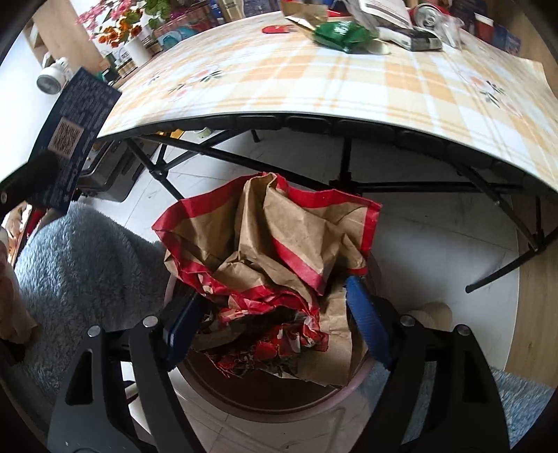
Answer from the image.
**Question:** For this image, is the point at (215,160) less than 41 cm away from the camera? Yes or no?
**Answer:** No.

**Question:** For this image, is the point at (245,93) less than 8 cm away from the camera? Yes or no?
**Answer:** No.

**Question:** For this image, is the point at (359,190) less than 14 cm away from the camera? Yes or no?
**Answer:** No.

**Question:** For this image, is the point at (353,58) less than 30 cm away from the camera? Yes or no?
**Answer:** Yes.

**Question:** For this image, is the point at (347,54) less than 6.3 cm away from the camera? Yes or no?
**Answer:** No.

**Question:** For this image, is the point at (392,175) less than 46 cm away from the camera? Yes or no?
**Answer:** No.

